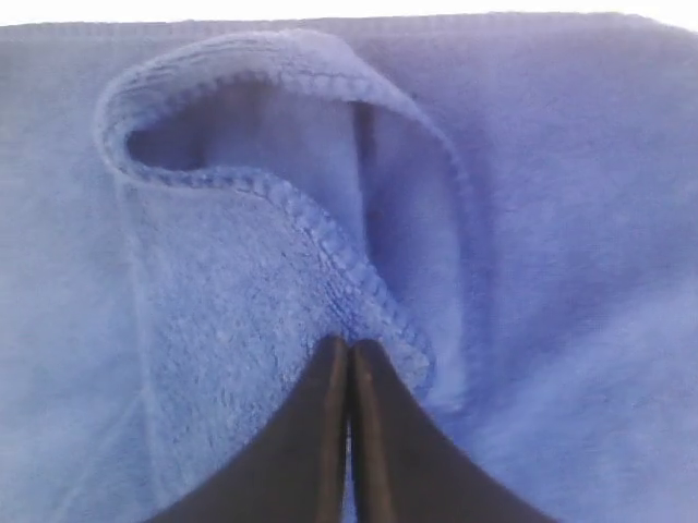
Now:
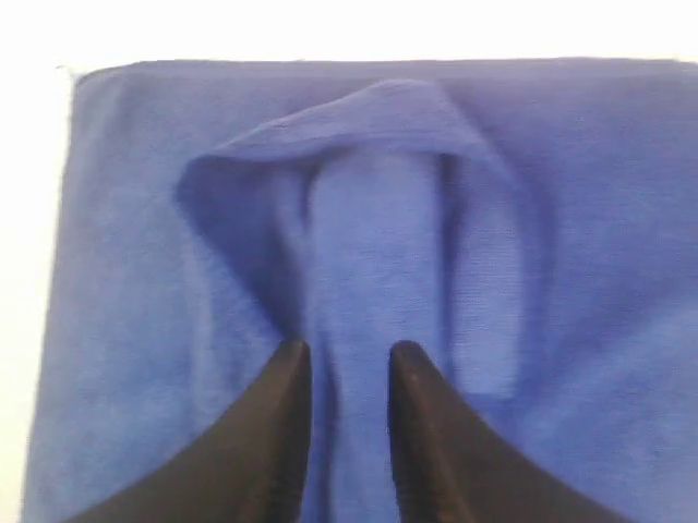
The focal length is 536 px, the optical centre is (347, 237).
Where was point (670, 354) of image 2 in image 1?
[639, 352]
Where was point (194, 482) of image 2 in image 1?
on the gripper
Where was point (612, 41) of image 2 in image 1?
out of view
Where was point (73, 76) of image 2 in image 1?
out of view
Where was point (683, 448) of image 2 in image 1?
[663, 461]
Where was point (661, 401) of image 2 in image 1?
[633, 408]
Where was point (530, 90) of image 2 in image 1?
[456, 54]
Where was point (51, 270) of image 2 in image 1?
out of view
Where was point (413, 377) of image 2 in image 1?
on the gripper
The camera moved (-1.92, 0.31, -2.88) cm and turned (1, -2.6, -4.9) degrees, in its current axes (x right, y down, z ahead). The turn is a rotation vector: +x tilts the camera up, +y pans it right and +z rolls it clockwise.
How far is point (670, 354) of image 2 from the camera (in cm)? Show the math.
In image 1: (639, 352)
Lens distortion: small
Without the rotation = (639, 352) rotated by (-1, 2.6, 4.9) degrees = (661, 391)
Parallax in y = 391 − 354 = 37 px
Pixels from centre = 391 − 237 = 154 px
Depth = (focal length × move down − pixels from centre × move ahead) ÷ parallax = (536 × 0.31 − 154 × (-2.88)) ÷ 37 = (166.16 − (-443.52)) ÷ 37 = 609.68 ÷ 37 = 16.5 cm
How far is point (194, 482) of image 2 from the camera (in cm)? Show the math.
In image 1: it moves with the camera, so can't triangulate
Depth by eye ≈ 6.5 cm
